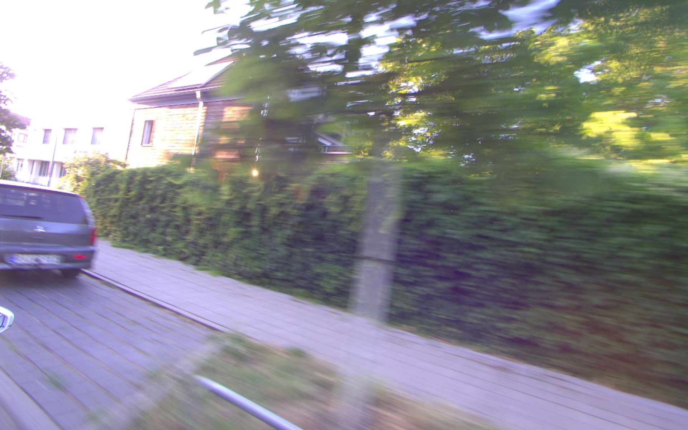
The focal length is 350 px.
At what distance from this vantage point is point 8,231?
4735 millimetres

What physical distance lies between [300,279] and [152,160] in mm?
12650

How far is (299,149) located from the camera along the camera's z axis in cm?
225

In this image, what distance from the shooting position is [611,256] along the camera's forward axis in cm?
445

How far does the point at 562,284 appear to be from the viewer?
4.82 m

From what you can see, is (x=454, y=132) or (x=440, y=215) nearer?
(x=454, y=132)

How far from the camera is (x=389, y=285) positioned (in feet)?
20.5

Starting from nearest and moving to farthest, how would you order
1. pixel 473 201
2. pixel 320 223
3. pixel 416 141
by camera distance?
pixel 416 141
pixel 473 201
pixel 320 223

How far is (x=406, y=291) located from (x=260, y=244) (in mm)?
3440

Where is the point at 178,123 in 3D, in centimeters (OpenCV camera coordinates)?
(-721, -420, 1528)

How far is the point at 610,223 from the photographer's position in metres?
4.33

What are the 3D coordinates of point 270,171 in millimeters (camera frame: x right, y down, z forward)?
(-421, -286, 1990)

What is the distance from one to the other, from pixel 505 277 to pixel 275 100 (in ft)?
14.4

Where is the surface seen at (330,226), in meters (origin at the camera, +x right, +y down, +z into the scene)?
(-0.27, 0.03, 6.67)

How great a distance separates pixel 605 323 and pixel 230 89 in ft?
16.4

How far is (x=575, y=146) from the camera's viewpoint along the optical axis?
204 cm

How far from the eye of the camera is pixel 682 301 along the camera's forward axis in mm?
4109

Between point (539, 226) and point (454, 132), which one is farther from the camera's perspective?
point (539, 226)

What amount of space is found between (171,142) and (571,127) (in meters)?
16.4

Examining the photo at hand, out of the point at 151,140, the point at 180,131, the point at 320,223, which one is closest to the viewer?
the point at 320,223

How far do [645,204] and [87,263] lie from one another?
305 inches

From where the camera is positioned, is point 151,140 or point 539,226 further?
point 151,140

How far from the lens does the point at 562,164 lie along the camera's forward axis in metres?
2.15
